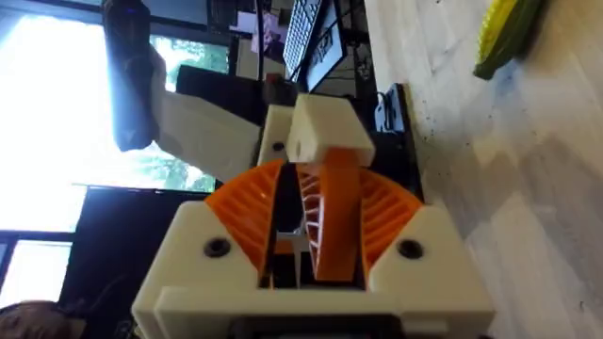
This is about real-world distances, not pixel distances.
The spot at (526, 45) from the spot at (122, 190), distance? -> 210.2 cm
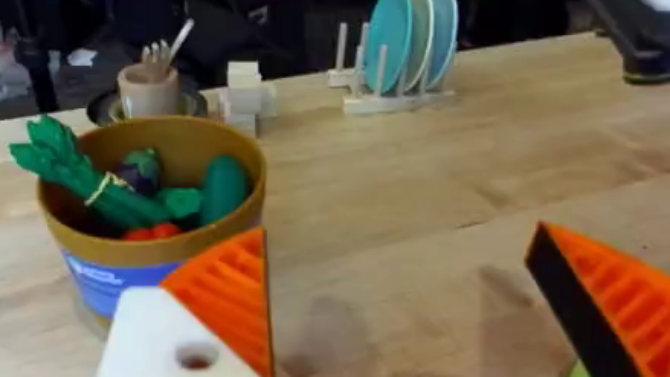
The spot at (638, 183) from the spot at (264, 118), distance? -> 36.0 cm
